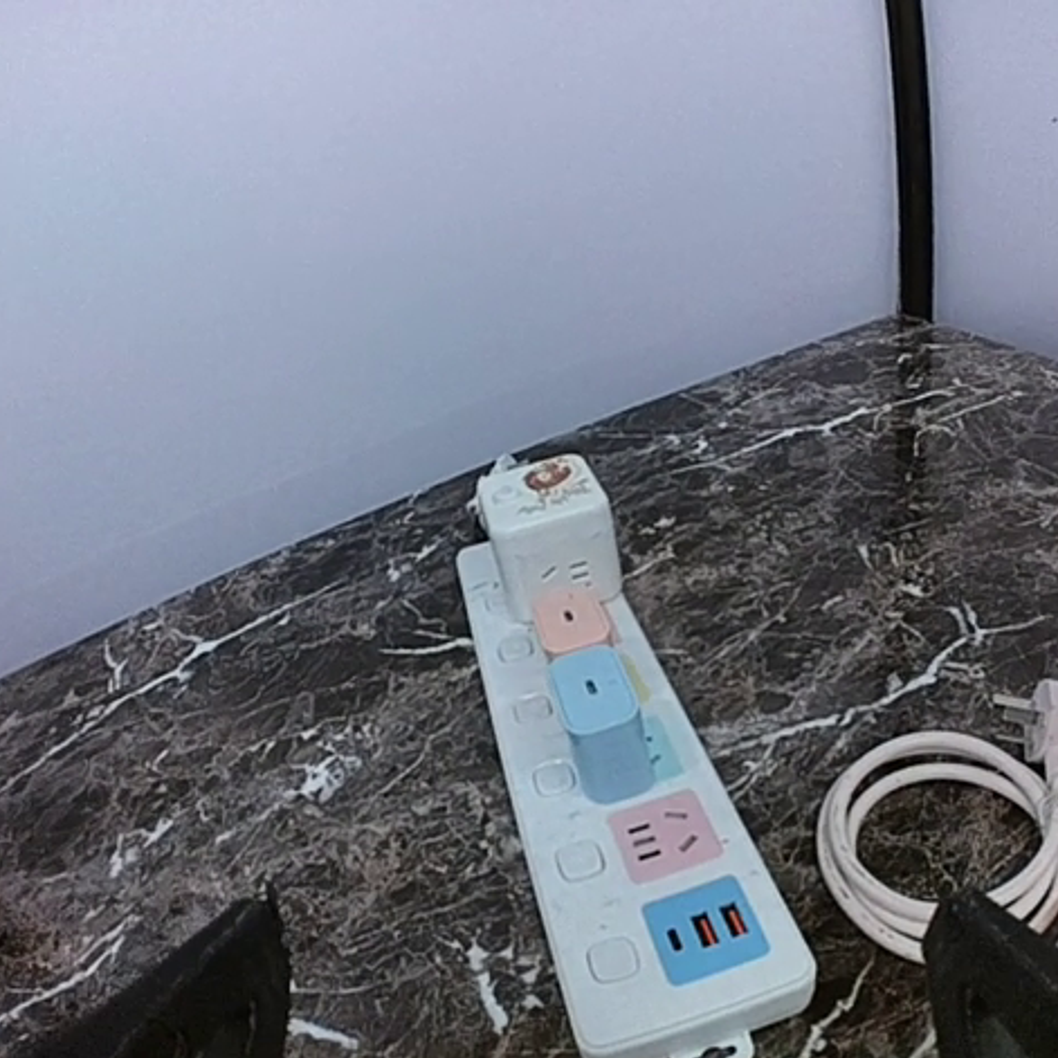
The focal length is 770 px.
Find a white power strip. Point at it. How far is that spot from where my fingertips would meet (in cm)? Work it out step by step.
Where the fingertips would meet: at (617, 949), depth ≈ 9.2 cm
White power strip: at (675, 942), depth ≈ 22.4 cm
Ahead = object depth - fingertip depth = 22.4 - 9.2 = 13.2 cm
Right of the fingertips ≈ 2.2 cm
Down from the fingertips ≈ 7.5 cm
Straight-line distance = √(ahead² + right² + down²) = √(13.2² + 2.2² + 7.5²) = 15.3 cm
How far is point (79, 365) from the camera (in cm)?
43.6
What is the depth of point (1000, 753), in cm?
27.7
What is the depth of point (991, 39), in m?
0.597
